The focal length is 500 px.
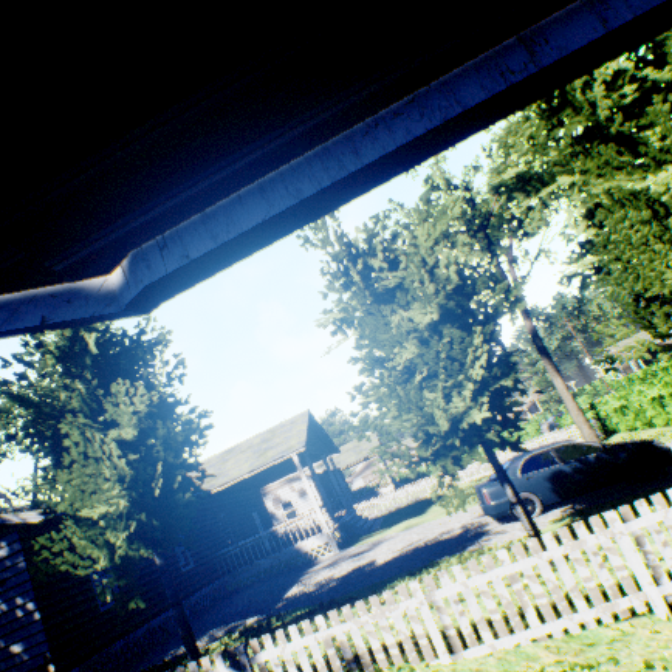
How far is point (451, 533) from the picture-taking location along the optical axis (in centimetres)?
1500

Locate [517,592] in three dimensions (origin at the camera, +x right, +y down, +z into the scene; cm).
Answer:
(239, 342, 663)

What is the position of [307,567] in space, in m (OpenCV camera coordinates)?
(-1.12, 8.65, 17.85)

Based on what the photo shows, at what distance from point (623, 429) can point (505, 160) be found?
1768 cm

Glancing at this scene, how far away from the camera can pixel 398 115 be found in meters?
1.56

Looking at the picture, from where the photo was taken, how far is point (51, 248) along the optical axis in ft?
4.55

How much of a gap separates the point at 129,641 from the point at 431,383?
11.4m

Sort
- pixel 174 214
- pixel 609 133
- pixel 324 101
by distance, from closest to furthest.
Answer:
pixel 324 101, pixel 174 214, pixel 609 133

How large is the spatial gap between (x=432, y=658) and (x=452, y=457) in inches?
120

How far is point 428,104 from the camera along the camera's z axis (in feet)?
5.09

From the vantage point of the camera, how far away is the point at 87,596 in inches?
466

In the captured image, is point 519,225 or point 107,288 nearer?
point 107,288

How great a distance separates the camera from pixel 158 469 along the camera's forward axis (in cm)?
878

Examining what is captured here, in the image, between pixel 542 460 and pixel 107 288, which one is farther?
pixel 542 460

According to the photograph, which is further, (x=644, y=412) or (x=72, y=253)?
(x=644, y=412)

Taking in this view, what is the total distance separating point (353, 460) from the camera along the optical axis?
155 ft

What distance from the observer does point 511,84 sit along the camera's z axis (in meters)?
1.53

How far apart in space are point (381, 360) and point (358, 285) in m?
1.56

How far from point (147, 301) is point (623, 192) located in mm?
8739

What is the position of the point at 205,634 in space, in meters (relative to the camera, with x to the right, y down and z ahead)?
(-3.40, 7.70, 11.96)

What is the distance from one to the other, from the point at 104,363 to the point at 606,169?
10.3 meters

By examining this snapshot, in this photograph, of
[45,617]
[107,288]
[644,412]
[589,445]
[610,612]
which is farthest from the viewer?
[644,412]

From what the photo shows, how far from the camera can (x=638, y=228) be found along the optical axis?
27.1 feet
